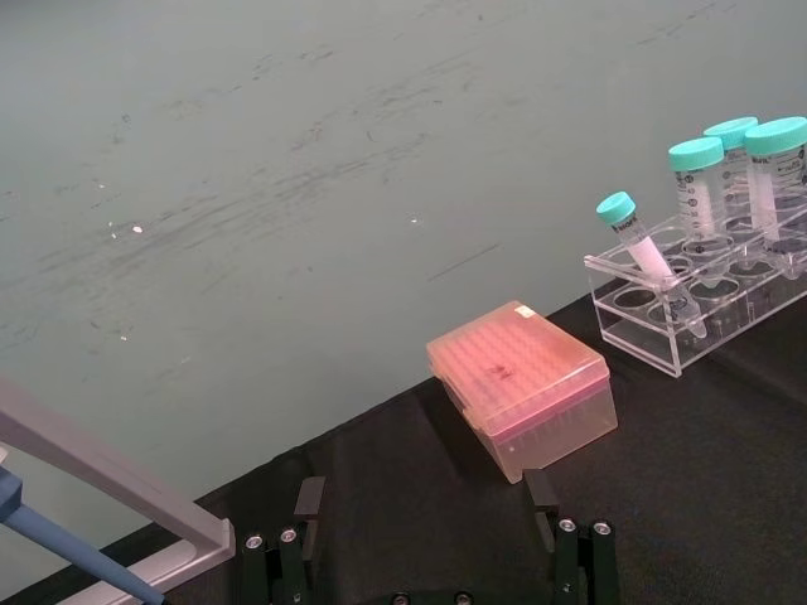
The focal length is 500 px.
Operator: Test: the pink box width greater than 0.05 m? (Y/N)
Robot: Y.
